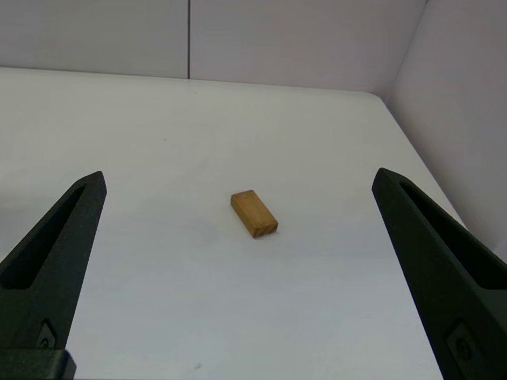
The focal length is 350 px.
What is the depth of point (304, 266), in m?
0.335
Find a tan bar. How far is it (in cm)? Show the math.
Position in the image: (254, 213)
Edges: (241, 221), (265, 205)
Size in the image = sqrt((265 - 241)^2 + (221 - 205)^2) = 29 px
Real size ≈ 3.2 cm
Depth = focal length * real size / size in the image = 350 * 3.2 / 29 = 38.6 cm
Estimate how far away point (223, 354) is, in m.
0.266
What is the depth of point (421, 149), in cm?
52.3
